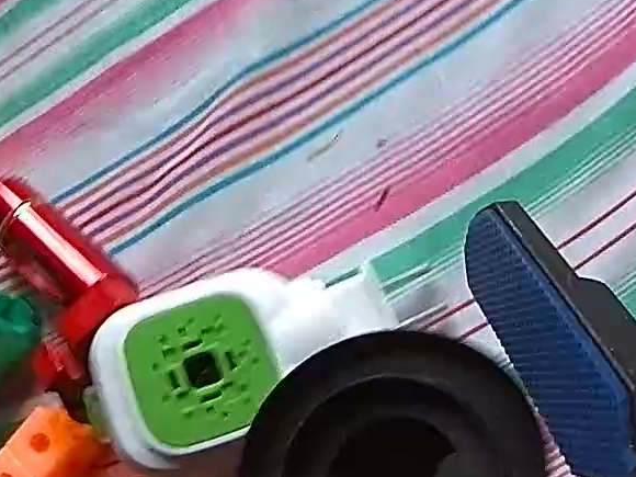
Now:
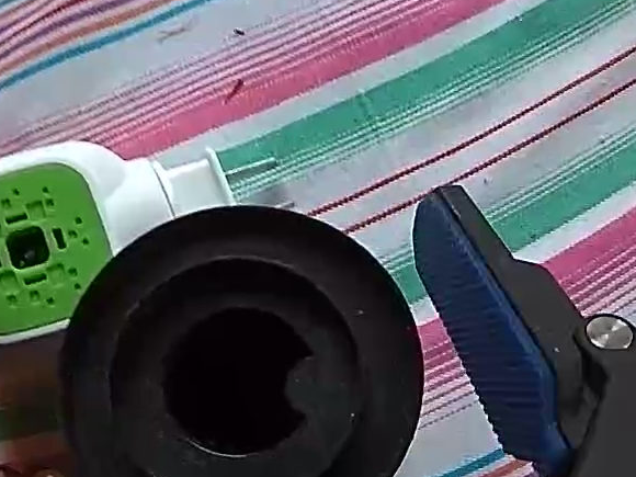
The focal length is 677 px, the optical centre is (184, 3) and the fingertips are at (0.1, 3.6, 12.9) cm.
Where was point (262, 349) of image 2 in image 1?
[414, 452]
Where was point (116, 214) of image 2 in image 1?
[282, 334]
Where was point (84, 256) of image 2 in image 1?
[255, 373]
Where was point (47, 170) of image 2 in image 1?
[217, 300]
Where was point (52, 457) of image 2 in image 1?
out of view
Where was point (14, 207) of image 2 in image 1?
[189, 335]
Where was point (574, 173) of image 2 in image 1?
out of view
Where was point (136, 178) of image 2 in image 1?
[299, 299]
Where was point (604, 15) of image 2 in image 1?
out of view
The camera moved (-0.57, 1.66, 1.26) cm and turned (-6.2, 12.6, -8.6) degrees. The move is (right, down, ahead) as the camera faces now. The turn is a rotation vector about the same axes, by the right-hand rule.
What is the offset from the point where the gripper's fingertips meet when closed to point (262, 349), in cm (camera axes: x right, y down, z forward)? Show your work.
Match in image 1: (414, 452)
Lens distortion: too large to triangulate
Estimated depth ≈ 10.1 cm
Right of the camera ≈ 1.3 cm
Down from the camera ≈ 5.7 cm
Offset = (right, down, depth) - fingertips = (1.3, 5.7, 10.1) - (0.1, 3.6, 12.9) = (1.2, 2.1, -2.8) cm
If I closed now, would that point be between the fingertips? maybe
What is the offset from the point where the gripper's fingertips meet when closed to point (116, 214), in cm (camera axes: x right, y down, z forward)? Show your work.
Match in image 1: (282, 334)
Lens distortion: too large to triangulate
Estimated depth ≈ 14.1 cm
Right of the camera ≈ -1.5 cm
Down from the camera ≈ 4.6 cm
Offset = (right, down, depth) - fingertips = (-1.5, 4.6, 14.1) - (0.1, 3.6, 12.9) = (-1.6, 1.0, 1.2) cm
If I closed now, would that point be between the fingertips? maybe
